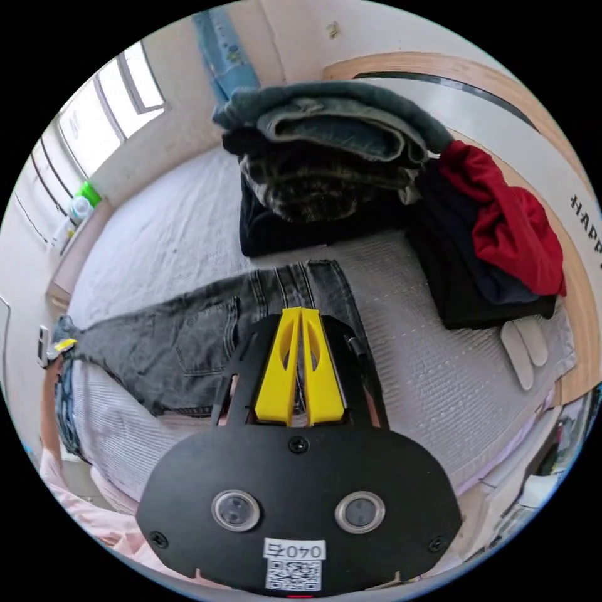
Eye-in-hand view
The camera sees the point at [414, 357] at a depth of 0.228 m.
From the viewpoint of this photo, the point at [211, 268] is 0.369 m away.
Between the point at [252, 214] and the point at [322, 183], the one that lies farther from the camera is the point at [252, 214].
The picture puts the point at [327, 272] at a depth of 0.255 m.
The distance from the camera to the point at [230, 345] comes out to 0.252 m.
